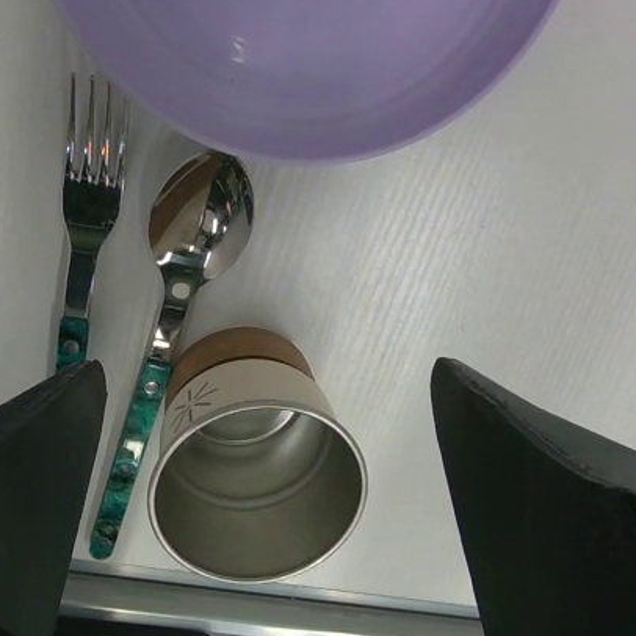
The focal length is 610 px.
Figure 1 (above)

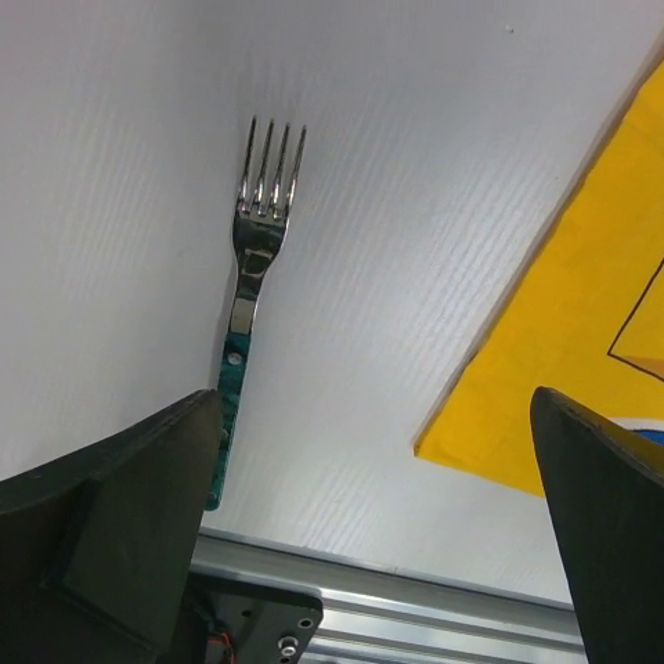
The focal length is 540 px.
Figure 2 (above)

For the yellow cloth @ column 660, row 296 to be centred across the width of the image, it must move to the left.
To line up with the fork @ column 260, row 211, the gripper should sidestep left.
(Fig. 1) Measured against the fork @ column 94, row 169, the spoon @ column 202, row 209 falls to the right in the image.
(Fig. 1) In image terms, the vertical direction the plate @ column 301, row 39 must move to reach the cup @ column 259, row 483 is down.
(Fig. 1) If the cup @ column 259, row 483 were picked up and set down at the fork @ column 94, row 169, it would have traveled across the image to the left.
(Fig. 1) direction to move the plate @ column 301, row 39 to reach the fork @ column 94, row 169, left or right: left
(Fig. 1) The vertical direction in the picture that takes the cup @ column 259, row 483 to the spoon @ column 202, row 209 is up.
